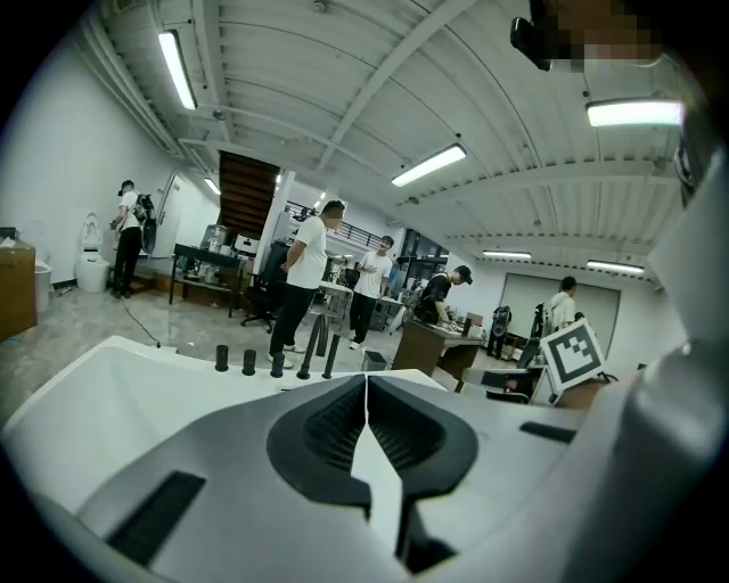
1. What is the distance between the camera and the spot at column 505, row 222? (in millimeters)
2777 millimeters
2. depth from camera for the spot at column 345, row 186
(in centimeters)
308.6 centimeters
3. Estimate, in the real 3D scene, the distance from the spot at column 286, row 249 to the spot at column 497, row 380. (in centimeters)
327.7 centimeters
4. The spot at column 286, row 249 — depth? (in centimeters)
292.3 centimeters
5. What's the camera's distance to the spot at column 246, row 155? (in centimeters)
227.1 centimeters
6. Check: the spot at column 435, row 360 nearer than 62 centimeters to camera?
no
